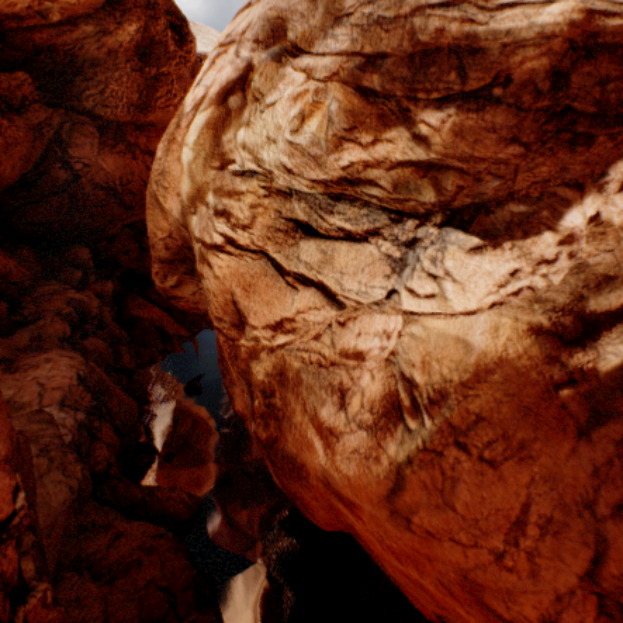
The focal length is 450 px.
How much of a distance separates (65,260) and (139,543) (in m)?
26.2

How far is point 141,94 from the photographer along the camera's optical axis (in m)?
27.7

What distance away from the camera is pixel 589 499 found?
28.3 feet

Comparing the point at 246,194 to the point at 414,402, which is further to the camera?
the point at 246,194

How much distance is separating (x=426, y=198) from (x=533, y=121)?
2868 mm

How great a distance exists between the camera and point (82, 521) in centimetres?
1880

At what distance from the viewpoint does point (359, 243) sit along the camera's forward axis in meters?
11.3

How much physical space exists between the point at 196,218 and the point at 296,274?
5.11m

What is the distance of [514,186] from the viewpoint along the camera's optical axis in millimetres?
10177

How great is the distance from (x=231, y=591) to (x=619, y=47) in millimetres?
26890

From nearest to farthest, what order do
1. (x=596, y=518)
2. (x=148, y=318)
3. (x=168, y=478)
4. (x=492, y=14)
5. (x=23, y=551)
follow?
1. (x=596, y=518)
2. (x=492, y=14)
3. (x=23, y=551)
4. (x=168, y=478)
5. (x=148, y=318)

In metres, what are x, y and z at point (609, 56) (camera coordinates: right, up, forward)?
(6.38, 5.49, 9.35)

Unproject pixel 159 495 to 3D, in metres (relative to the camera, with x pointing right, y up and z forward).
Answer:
(-8.59, -10.20, 26.17)

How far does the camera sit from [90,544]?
1811cm

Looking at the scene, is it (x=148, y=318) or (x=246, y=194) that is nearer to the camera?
(x=246, y=194)

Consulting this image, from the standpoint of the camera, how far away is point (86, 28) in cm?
2416

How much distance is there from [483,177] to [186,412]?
29470mm

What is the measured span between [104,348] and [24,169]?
13427mm

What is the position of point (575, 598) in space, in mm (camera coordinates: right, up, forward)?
(4797, -5153, 8853)

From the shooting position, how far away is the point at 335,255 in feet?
37.7

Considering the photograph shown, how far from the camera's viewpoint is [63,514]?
18161 millimetres

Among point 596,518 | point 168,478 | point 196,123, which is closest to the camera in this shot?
point 596,518

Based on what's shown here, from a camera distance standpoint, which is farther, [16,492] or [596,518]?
[16,492]
